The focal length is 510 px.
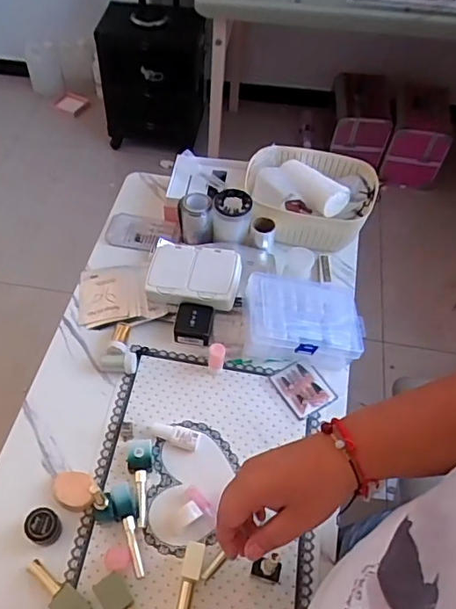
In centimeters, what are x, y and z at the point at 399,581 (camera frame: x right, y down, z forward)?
(10.2, 16.7, 31.0)

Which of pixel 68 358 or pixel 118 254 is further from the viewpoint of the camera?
pixel 118 254

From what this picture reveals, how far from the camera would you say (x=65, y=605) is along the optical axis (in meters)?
0.541

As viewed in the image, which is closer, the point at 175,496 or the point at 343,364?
the point at 175,496

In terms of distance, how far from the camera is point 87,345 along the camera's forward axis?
0.755 meters

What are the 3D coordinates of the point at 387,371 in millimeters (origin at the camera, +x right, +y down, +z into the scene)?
(493, 210, 1630)

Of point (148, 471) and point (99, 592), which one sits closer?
point (99, 592)

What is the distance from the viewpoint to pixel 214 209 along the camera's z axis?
820 mm

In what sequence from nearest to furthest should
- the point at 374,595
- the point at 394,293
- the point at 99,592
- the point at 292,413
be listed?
the point at 374,595
the point at 99,592
the point at 292,413
the point at 394,293

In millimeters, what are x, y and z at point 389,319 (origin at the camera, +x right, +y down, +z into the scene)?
(541, 54, 1779)

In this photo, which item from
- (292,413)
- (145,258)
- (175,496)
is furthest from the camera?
(145,258)

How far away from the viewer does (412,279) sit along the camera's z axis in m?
1.888

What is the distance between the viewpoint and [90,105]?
235.9cm

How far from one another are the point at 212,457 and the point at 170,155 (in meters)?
1.819

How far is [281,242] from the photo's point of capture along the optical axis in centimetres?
87.5

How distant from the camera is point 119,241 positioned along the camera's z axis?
88.2 centimetres

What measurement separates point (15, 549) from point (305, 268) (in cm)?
54.4

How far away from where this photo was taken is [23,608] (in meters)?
0.547

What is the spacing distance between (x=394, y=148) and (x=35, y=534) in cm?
180.7

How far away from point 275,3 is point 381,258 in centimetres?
92.9

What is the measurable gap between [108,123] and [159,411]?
176.6 centimetres

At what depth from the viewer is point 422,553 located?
30.5cm

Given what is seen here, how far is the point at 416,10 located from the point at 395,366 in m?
0.989
